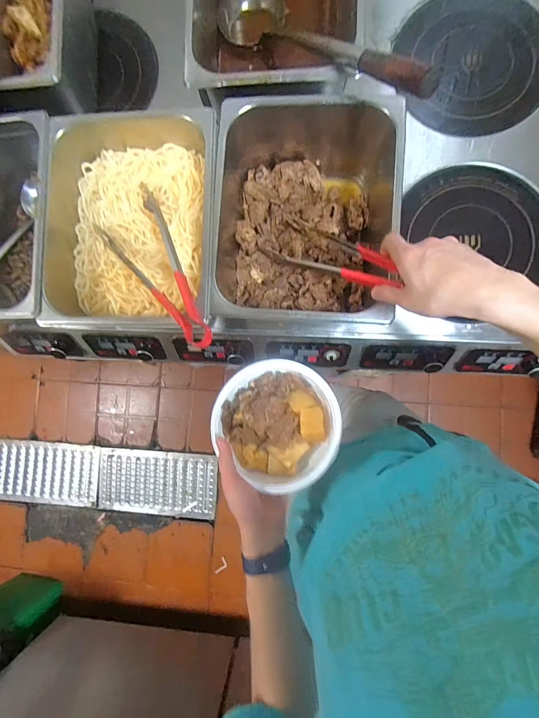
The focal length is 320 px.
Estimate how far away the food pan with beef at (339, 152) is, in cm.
51.6
